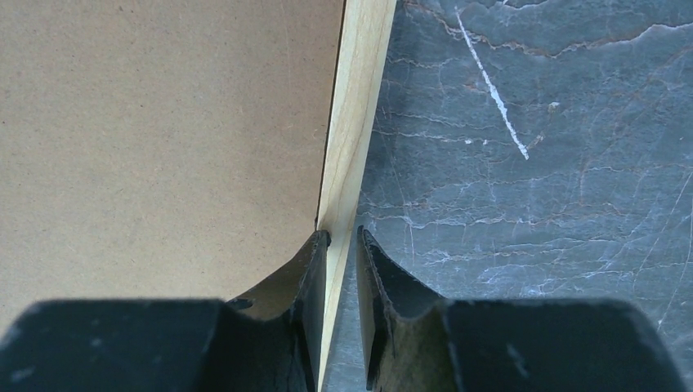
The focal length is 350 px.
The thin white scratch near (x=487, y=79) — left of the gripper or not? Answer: no
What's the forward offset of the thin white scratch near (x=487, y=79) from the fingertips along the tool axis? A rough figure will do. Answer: Roughly 4cm ahead of the tips.
